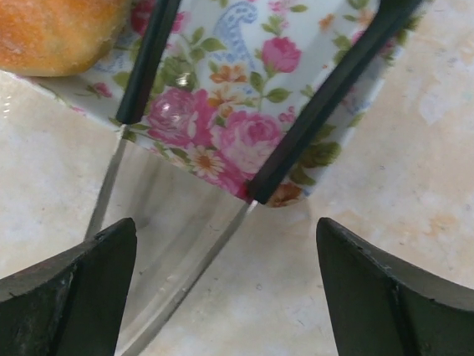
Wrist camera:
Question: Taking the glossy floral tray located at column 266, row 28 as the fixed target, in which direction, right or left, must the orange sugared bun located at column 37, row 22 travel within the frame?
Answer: right

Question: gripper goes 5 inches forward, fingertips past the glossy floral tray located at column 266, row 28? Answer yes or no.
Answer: yes

